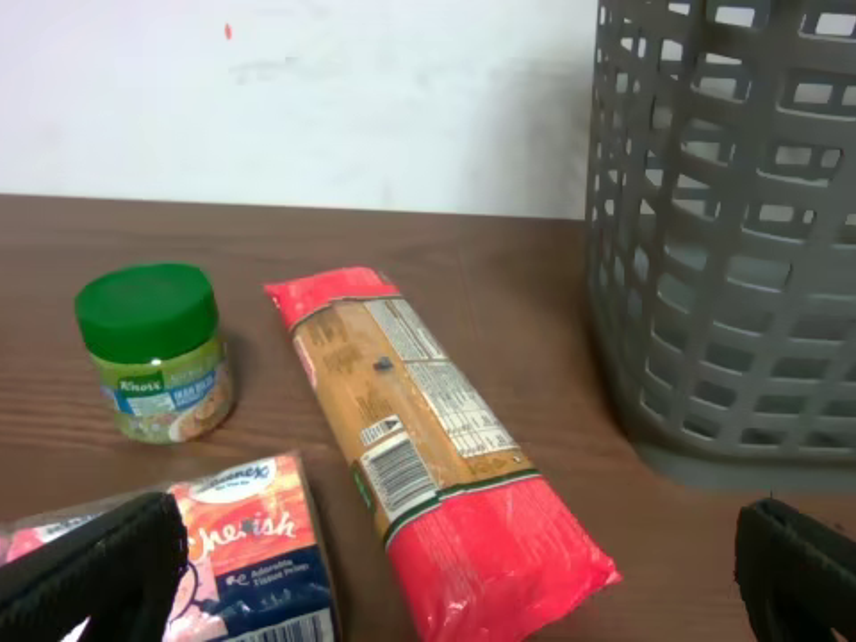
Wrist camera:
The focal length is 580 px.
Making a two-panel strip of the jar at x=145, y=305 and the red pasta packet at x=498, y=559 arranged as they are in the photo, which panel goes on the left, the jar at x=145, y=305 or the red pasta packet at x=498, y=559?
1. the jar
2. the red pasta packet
1.
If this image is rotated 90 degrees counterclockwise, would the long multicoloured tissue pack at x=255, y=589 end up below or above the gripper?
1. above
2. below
2.
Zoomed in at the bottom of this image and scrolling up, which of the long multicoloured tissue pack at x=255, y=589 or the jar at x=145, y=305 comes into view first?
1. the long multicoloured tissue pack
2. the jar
1.
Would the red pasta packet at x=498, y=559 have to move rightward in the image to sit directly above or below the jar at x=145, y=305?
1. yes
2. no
2.
